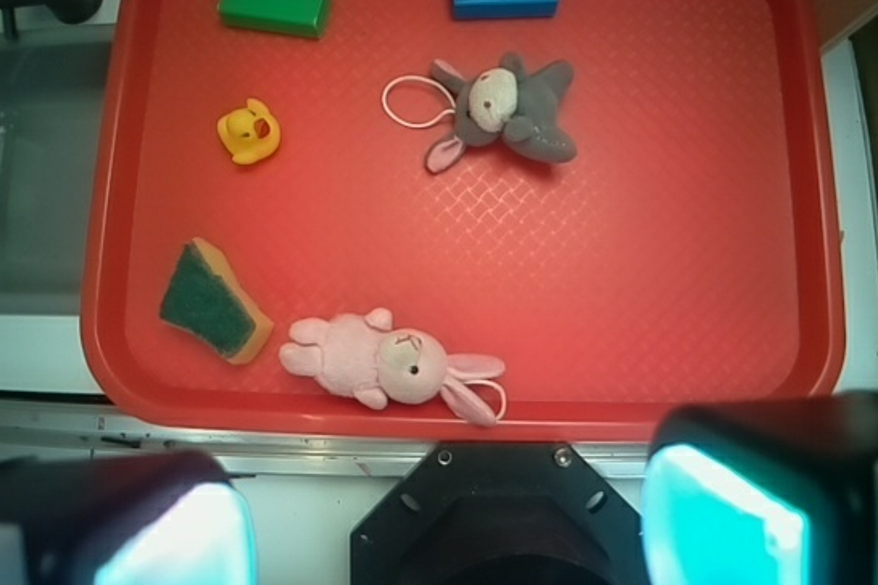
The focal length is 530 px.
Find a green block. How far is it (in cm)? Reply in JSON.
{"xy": [271, 4], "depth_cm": 29.9}
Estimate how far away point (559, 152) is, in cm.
27.3
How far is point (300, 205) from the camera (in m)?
0.295
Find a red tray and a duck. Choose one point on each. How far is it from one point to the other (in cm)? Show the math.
Red tray: at (769, 166), depth: about 30.1 cm
Duck: at (248, 134), depth: about 28.4 cm
Offset across the image: about 29.4 cm
Depth offset = 30.1 - 28.4 = 1.7 cm
Distance = sqrt(offset across the image^2 + depth offset^2) = sqrt(29.4^2 + 1.7^2) = 29.4 cm
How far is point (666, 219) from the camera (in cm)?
29.6
